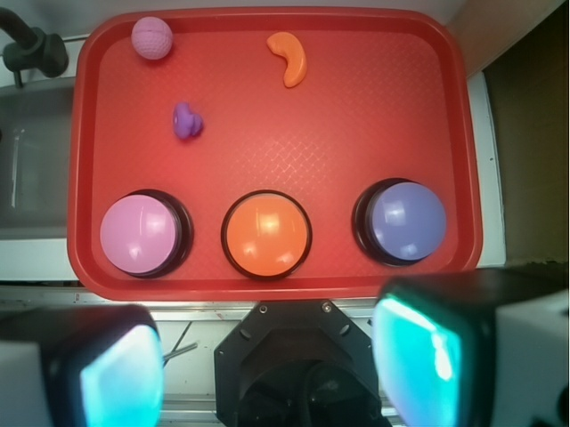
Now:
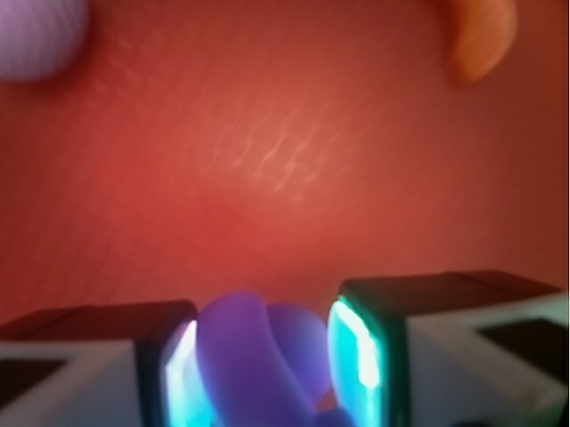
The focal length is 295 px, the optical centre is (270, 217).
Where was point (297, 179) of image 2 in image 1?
[224, 108]
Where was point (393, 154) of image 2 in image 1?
[262, 108]
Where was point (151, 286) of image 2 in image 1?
[164, 133]
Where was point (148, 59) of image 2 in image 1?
[186, 61]
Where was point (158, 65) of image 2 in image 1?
[189, 63]
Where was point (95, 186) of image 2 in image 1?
[157, 96]
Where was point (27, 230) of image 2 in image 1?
[128, 105]
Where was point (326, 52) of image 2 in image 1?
[245, 69]
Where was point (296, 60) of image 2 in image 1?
[234, 70]
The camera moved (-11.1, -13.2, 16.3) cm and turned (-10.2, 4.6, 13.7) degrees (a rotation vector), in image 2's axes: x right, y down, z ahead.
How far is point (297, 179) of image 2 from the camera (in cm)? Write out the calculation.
In image 1: (224, 108)
Lens distortion: small
Corrected for the turn = (224, 108) rotated by (10.2, -4.6, -13.7) degrees = (161, 60)
Shift in x = 161 − 297 = -136 px
Pixels from centre = 161 − 270 = -109 px
Depth = (focal length × move right − pixels from centre × move ahead) ÷ shift = (295 × (-11.1) − (-109) × 16.3) ÷ (-136) = (-3274.5 − (-1776.7)) ÷ (-136) = -1497.8 ÷ (-136) = 11.0 cm
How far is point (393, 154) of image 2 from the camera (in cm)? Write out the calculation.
In image 1: (262, 108)
Lens distortion: small
Corrected for the turn = (262, 108) rotated by (10.2, -4.6, -13.7) degrees = (202, 51)
Shift in x = 202 − 393 = -191 px
Pixels from centre = 202 − 270 = -68 px
Depth = (focal length × move right − pixels from centre × move ahead) ÷ shift = (295 × (-11.1) − (-68) × 16.3) ÷ (-191) = (-3274.5 − (-1108.4)) ÷ (-191) = -2166.1 ÷ (-191) = 11.3 cm
